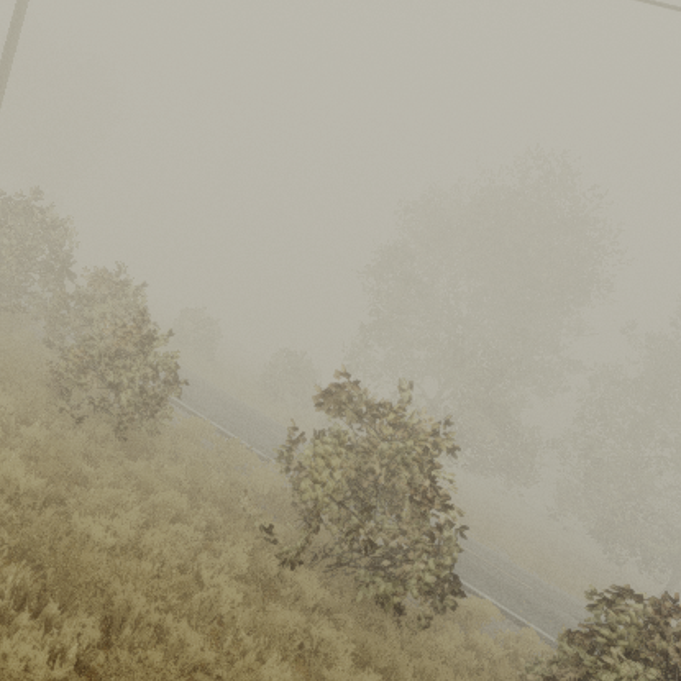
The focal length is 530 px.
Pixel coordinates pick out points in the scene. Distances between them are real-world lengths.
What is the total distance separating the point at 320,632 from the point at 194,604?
6.97 ft

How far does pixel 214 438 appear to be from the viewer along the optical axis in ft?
45.7

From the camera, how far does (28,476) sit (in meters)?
5.78

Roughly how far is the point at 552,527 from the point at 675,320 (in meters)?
23.1

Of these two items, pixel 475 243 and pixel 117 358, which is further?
pixel 475 243

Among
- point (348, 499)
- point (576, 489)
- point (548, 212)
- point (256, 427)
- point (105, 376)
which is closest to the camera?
point (348, 499)

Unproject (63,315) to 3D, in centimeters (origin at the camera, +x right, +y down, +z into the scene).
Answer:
(-735, -63, 1319)

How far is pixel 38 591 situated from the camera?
14.8 feet

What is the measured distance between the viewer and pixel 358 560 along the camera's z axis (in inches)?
369

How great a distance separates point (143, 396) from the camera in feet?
33.7

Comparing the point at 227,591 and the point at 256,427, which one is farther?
the point at 256,427

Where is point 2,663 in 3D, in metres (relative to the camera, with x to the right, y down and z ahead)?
(-2.26, 2.16, 3.22)

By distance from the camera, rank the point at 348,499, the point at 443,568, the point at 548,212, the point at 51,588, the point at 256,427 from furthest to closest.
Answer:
the point at 548,212 → the point at 256,427 → the point at 348,499 → the point at 443,568 → the point at 51,588

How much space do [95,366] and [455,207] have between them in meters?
26.5

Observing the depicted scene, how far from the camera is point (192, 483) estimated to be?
30.3 ft

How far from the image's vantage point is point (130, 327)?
9.17 metres

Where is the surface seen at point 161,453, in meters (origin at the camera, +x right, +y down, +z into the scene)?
(-3.57, 2.26, 10.01)

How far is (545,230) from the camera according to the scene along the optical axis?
28928 mm

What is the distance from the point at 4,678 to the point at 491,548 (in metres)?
19.9

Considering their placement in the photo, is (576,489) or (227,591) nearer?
(227,591)

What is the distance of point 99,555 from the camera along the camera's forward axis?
5.51 meters
